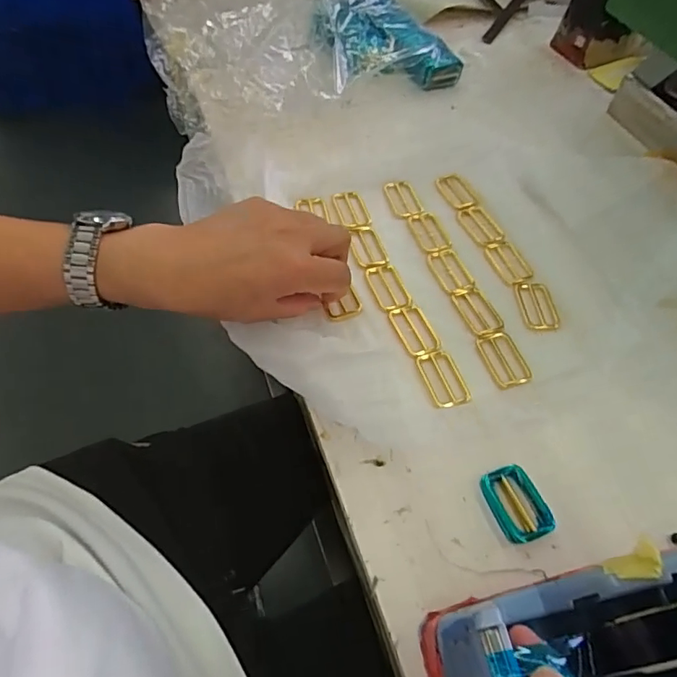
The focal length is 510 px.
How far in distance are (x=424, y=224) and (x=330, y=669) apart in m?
0.457

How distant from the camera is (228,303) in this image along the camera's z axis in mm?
377

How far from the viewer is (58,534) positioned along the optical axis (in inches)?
15.15

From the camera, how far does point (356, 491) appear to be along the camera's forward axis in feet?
1.201

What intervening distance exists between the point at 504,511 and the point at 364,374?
13.7cm

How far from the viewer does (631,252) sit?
475 millimetres

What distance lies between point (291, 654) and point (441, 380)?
337 millimetres

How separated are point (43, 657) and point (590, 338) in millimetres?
421

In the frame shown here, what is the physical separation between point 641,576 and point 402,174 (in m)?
0.417

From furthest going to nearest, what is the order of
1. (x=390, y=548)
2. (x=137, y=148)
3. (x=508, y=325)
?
1. (x=137, y=148)
2. (x=508, y=325)
3. (x=390, y=548)

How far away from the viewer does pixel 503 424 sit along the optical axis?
0.388 meters

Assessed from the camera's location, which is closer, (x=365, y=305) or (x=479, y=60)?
(x=365, y=305)

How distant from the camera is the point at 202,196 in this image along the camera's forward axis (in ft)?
1.531

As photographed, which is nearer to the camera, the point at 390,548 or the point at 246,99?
the point at 390,548

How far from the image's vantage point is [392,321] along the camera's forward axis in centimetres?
44.7

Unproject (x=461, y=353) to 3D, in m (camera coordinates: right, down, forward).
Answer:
(0.104, 0.012, 0.432)

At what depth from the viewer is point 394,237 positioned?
509 millimetres

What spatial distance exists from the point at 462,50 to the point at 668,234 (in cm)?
39.8

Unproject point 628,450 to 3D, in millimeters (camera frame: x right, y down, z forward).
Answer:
(218, 84, 385)

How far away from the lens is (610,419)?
0.393 meters

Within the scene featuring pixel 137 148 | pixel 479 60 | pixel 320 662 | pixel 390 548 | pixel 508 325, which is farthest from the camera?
pixel 137 148

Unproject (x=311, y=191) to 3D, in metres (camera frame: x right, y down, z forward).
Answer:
(-0.028, -0.150, 0.523)

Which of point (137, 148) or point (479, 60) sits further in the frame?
point (137, 148)
